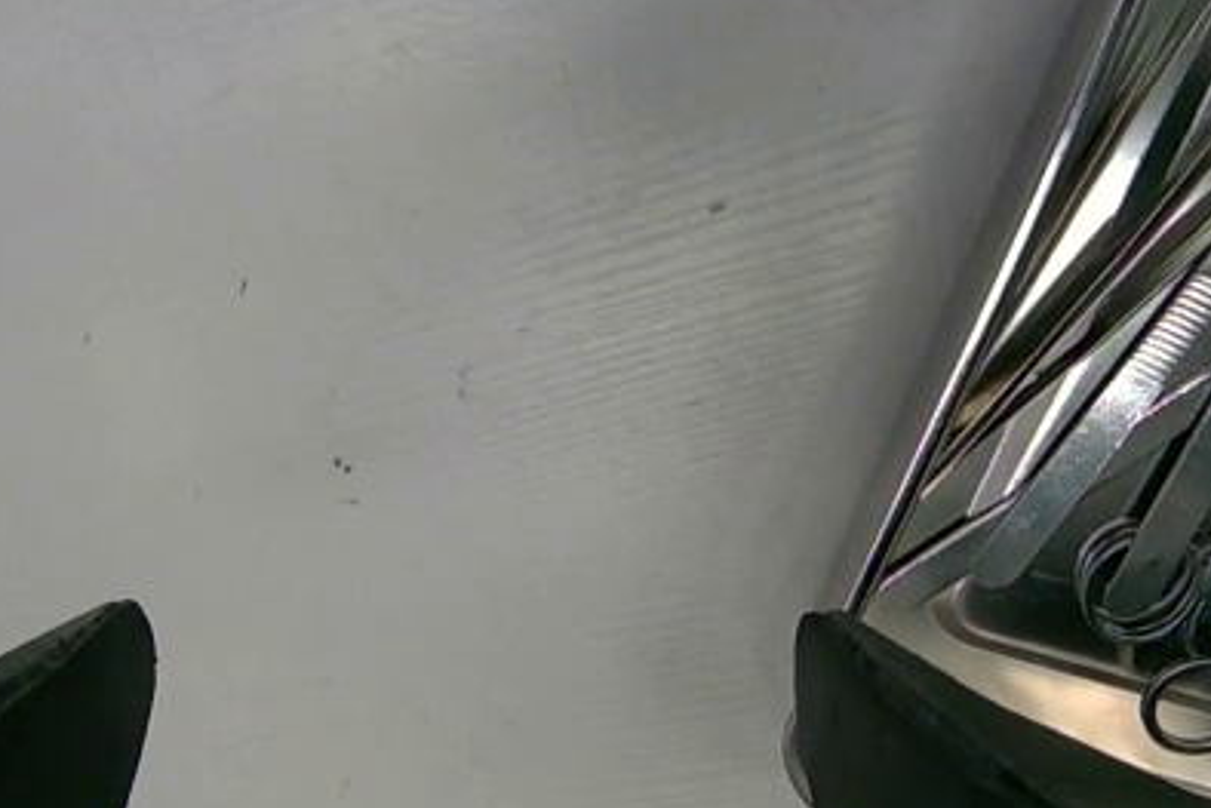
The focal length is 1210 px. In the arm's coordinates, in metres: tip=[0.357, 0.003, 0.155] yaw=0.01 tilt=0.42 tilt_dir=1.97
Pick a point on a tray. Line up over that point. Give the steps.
Tray: pixel (985, 419)
Going straight down, the gripper lands at: (607, 277)
Error right in the picture ≈ 0.086 m
Error up in the picture ≈ -0.026 m
Picture right, in the arm's axes = (cos(yaw), sin(yaw)) = (cos(0.01), sin(0.01)) = (1.000, 0.010)
Picture up, in the arm's axes = (-sin(yaw), cos(yaw)) = (-0.010, 1.000)
Move = error right × picture right + error up × picture up = 0.086 × (1.000, 0.010) + (-0.026) × (-0.010, 1.000) = (0.086, -0.025) m
Target = tip + move = (0.357, 0.003) + (0.086, -0.025) = (0.443, -0.022) m
Distance to move = √(0.086² + (-0.025)²) = 0.090 m
Lined up before the move (within 0.02 m)? 0.090 ≥ 0.02, so no
